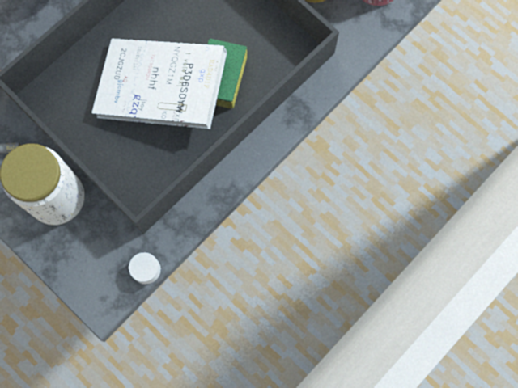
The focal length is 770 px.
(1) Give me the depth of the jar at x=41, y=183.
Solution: 0.992 metres
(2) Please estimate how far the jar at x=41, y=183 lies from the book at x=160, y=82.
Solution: 0.244 metres
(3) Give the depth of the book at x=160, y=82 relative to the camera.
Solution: 1.129 metres
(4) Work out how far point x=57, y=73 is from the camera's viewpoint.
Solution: 1.178 metres
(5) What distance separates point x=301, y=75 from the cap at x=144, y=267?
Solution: 0.360 metres
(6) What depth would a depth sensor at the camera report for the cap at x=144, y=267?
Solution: 1.080 metres
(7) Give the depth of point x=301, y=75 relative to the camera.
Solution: 1.135 metres
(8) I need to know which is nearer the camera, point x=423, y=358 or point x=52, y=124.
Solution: point x=423, y=358
